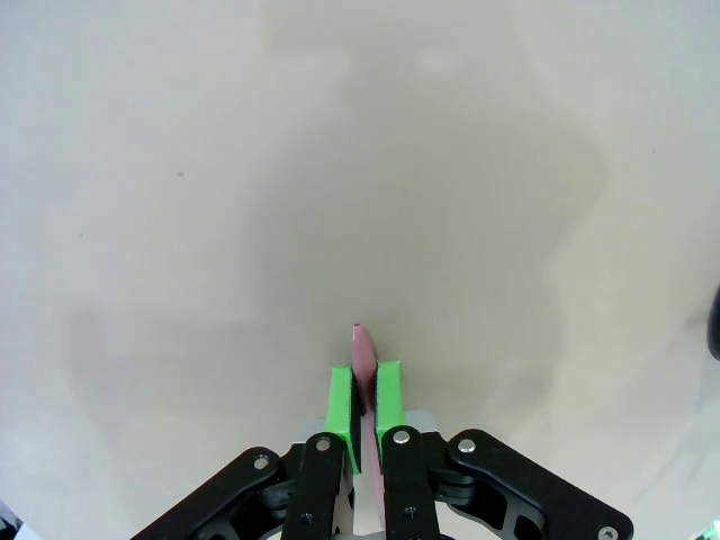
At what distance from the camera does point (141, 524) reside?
0.795ft

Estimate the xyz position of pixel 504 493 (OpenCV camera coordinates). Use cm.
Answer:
(3.4, 5.1, 8.2)

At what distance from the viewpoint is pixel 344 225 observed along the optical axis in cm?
14.0

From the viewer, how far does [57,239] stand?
14.6 centimetres

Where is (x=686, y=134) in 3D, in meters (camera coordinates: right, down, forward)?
(0.128, -0.056, 0.117)

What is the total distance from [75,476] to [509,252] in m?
0.32

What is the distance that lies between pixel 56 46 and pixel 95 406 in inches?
7.26

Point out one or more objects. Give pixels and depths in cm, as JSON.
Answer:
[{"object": "reddish pen", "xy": [362, 358], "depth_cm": 15.3}]

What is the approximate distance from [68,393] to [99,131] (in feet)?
0.50

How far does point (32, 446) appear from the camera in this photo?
215 mm

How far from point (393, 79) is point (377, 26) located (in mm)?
18

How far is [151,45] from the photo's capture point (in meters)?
0.11

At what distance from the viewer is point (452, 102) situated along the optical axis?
0.398 feet

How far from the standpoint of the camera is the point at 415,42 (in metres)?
0.11

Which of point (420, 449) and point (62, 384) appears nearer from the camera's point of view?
point (420, 449)

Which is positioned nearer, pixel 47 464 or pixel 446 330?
pixel 446 330

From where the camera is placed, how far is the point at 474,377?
16.6 cm

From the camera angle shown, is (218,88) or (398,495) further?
(218,88)
